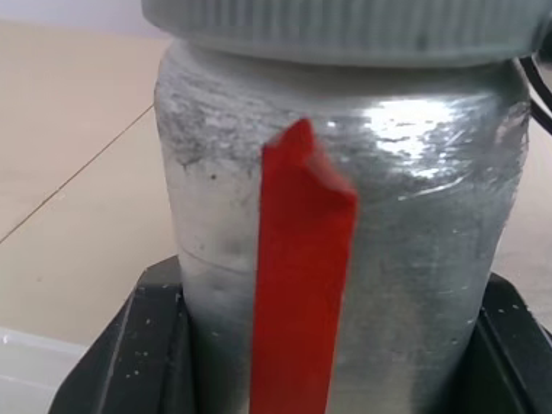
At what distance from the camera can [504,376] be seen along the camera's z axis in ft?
0.216

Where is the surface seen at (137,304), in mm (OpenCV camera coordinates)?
(-18, 13, 74)

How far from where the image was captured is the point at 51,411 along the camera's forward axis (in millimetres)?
61

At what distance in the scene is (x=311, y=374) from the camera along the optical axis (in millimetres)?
64

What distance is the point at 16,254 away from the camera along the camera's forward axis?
0.320 metres

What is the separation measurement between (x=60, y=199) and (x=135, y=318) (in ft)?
1.069

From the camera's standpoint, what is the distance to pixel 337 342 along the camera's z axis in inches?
2.47

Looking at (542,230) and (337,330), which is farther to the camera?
(542,230)

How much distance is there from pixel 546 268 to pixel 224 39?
0.342 meters

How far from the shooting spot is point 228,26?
0.185 ft

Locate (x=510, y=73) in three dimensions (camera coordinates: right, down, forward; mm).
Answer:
(25, -14, 62)

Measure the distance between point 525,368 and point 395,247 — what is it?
23mm

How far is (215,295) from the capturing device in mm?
67

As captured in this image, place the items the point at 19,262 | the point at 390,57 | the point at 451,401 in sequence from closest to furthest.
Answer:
the point at 390,57 < the point at 451,401 < the point at 19,262

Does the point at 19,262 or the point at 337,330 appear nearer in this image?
the point at 337,330

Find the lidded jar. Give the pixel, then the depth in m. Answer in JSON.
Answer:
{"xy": [333, 252], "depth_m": 0.058}

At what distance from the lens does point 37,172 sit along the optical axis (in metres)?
0.403
